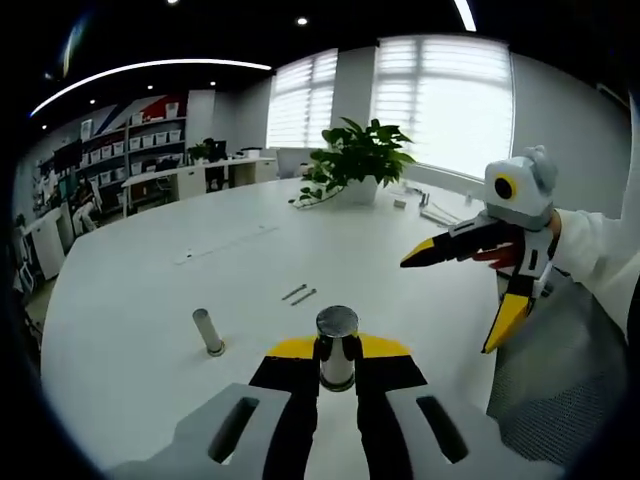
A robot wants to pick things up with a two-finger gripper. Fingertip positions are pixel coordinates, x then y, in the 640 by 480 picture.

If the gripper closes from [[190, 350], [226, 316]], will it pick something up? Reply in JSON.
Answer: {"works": true}

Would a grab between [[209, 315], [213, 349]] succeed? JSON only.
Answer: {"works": true}

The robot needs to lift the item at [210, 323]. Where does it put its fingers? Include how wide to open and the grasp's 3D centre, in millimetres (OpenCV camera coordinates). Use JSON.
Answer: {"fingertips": [[193, 339], [223, 326]], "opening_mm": 42, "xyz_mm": [-144, 102, 198]}

